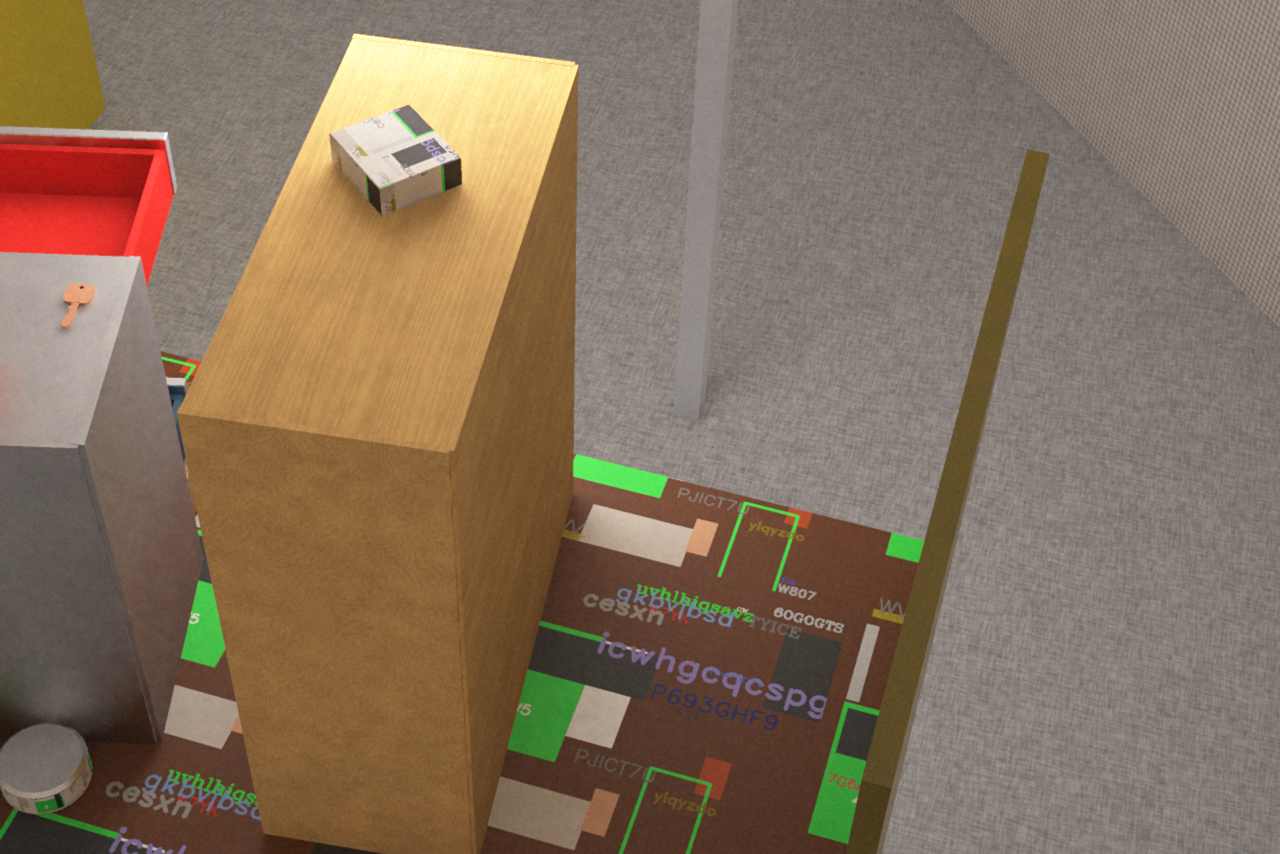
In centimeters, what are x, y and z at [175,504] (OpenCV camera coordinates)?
(-45.8, 7.6, 187.7)

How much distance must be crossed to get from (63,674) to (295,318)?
0.528m

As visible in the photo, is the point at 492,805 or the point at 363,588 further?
the point at 492,805

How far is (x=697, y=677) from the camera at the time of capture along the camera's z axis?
6.335ft

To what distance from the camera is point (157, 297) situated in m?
3.339

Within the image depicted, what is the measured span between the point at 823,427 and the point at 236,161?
1.258 metres

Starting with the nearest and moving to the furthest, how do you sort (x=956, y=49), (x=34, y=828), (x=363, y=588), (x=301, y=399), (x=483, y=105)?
(x=301, y=399) → (x=363, y=588) → (x=483, y=105) → (x=34, y=828) → (x=956, y=49)

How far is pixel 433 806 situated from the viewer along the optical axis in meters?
1.705

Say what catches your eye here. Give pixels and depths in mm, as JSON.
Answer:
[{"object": "box", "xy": [395, 159], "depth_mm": 1538}, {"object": "key", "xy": [76, 299], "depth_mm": 1661}]

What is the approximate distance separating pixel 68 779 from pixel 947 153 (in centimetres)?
238.1

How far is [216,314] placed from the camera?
331.5cm

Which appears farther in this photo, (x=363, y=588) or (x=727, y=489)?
(x=727, y=489)

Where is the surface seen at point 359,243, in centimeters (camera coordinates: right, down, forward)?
(-22.3, -14.6, 151.0)

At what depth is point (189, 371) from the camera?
2.206 m

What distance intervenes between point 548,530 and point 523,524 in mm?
183

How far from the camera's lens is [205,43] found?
3.859 meters

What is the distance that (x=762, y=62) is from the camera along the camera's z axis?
3878 mm

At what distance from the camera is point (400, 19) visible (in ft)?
12.923
